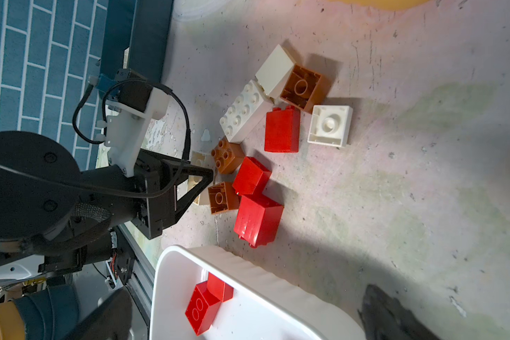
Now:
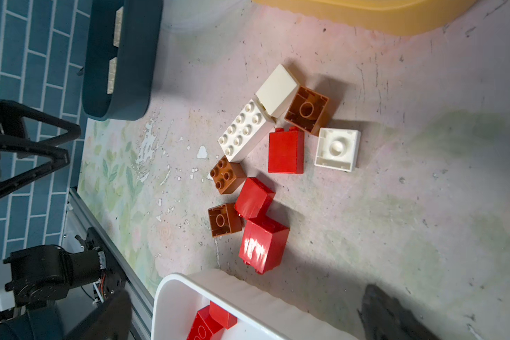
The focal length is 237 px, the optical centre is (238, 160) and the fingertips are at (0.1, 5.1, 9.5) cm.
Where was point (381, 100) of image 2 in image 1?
[374, 77]
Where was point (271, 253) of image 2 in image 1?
[263, 226]
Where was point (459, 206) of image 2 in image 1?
[446, 179]
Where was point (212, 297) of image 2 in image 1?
[210, 268]
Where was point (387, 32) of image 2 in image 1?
[381, 8]
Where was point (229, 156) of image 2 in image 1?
[229, 137]
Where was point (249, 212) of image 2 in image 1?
[245, 189]
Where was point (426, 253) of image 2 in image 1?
[412, 227]
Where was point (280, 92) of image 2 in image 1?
[278, 72]
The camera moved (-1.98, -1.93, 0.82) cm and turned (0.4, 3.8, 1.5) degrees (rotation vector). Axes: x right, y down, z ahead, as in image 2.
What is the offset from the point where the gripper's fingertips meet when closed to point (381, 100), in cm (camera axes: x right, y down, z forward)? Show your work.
Same point in image 1: (374, 77)
Lens distortion: small
Corrected for the turn = (374, 77) rotated by (-0.4, -3.8, -1.5) degrees = (351, 78)
Shift in x = 351 − 381 = -30 px
Pixels from centre = 351 − 238 = 113 px
Depth = (focal length × move right − pixels from centre × move ahead) / shift = (237 × (-1.98) − 113 × 0.82) / (-30) = (-469.26 − 92.66) / (-30) = -561.92 / (-30) = 18.7 cm
Right of the camera ≈ 11.3 cm
Down from the camera ≈ -4.4 cm
Offset = (right, down, depth) − fingertips = (11.3, -4.4, 18.7) − (0.1, 5.1, 9.5) = (11.2, -9.5, 9.2) cm
Would the fingertips close on that exact spot? no
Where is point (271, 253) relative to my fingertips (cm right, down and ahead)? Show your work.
Same point in image 1: (263, 226)
Lens distortion: small, but non-square pixels can throw off triangulation
Estimated depth ≈ 22.3 cm
Right of the camera ≈ 3.1 cm
Down from the camera ≈ 8.1 cm
Offset = (right, down, depth) − fingertips = (3.1, 8.1, 22.3) − (0.1, 5.1, 9.5) = (3.0, 3.0, 12.8) cm
Would the fingertips close on that exact spot? no
